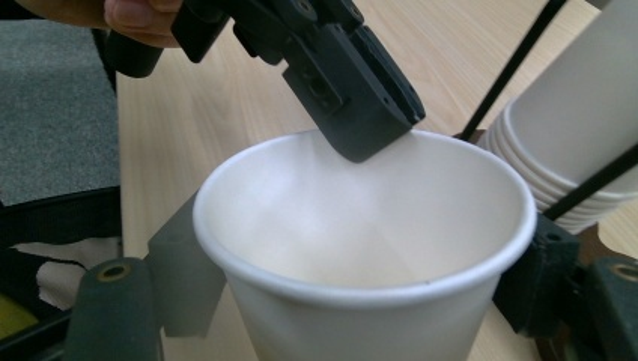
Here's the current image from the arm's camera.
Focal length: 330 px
Q1. The cup @ (x=361, y=226) — depth?
A1. Roughly 111 mm

Q2. Based on this photo, what's the distance between the spot at (x=483, y=38) and the cup @ (x=361, y=226)?
A2. Roughly 345 mm

Q3. What's the distance to the spot at (x=549, y=71) from the camera position?
A3. Roughly 153 mm

Q4. Where along the depth axis is the spot at (x=560, y=266), counting from the camera?
A4. Roughly 70 mm

Q5. What's the distance from my viewpoint to the spot at (x=566, y=98)?
A5. Roughly 142 mm

